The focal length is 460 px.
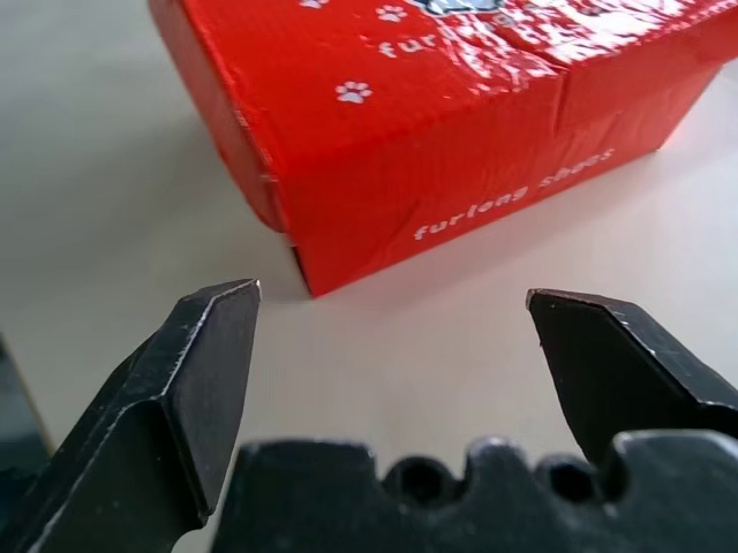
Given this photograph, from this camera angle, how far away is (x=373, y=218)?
0.157m

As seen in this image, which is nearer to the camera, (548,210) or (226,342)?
(226,342)

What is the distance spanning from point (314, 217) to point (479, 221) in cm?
8.6

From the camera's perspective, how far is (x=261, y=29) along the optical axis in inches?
5.97

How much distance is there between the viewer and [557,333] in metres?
0.091

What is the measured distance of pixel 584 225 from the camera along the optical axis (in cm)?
20.0

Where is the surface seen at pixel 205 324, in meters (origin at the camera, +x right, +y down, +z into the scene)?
(-0.025, 0.008, 0.072)

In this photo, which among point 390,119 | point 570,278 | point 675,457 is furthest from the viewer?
point 570,278

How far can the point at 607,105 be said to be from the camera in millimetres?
169

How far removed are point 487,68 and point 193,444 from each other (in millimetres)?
136

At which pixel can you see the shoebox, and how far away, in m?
(461, 116), 0.137 m

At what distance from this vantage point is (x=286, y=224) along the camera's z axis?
0.450 feet

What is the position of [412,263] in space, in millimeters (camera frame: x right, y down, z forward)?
(21, -5, 192)

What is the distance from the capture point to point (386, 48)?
0.148m

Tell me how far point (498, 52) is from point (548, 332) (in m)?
0.100

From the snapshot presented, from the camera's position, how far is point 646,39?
0.498ft

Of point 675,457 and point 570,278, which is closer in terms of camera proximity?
point 675,457

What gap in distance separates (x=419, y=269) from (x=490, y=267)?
0.030 meters
